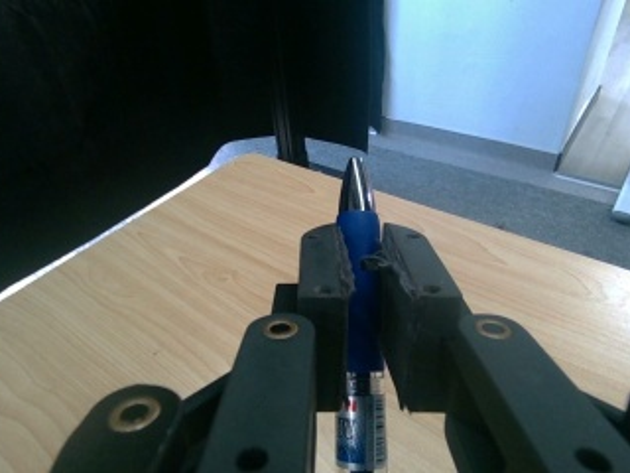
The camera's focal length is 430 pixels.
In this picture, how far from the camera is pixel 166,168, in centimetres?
About 132.0 centimetres
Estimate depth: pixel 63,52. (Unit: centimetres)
About 99.2 centimetres
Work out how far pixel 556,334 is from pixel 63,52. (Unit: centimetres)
About 113.1 centimetres
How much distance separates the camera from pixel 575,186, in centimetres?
About 156.4 centimetres
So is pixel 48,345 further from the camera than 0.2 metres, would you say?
Yes
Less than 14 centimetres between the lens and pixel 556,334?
No
